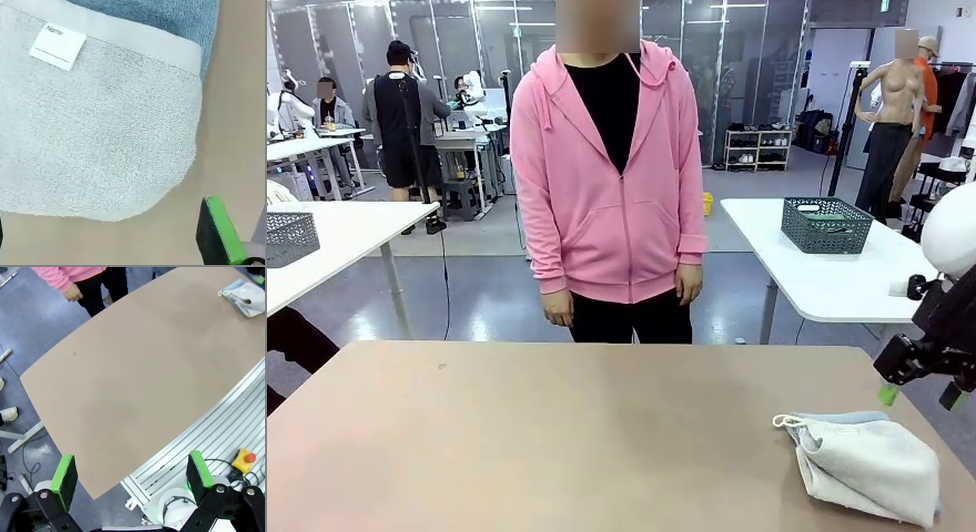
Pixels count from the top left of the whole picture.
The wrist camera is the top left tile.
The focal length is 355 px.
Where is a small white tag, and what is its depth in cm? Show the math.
Pixel: (58, 47)
Edge pixels: (49, 64), (64, 28)
Size in pixels = √((64 − 49)² + (64 − 28)²) = 39 px
Real size ≈ 2.5 cm
Distance from the camera = focal length × real size / size in pixels = 355 × 2.5 / 39 = 22.8 cm
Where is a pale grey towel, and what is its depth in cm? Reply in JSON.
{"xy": [66, 124], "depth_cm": 22.3}
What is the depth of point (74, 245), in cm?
33.5
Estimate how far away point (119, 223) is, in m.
0.320
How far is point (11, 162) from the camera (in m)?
0.224
